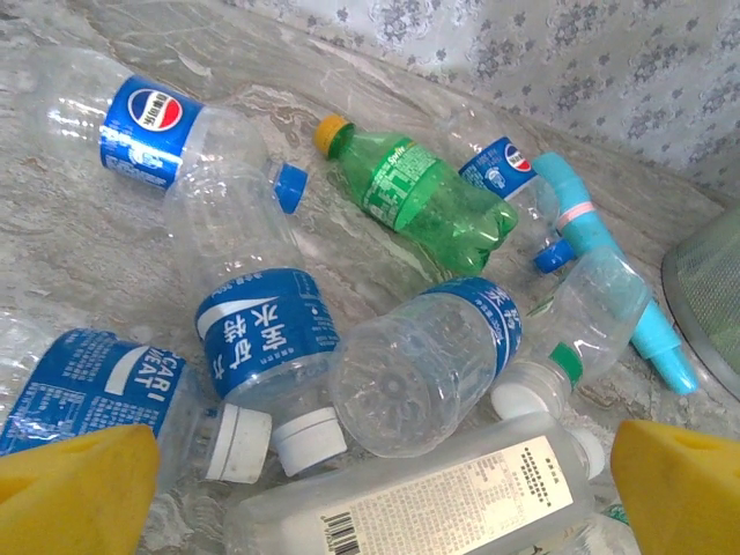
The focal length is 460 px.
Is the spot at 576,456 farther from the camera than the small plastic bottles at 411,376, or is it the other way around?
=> the spot at 576,456
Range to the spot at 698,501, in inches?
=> 2.7 inches
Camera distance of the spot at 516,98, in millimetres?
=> 549 millimetres
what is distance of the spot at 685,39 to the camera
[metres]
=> 0.492 metres
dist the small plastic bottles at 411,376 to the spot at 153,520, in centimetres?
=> 13.1 centimetres
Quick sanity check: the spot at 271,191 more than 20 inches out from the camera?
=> no
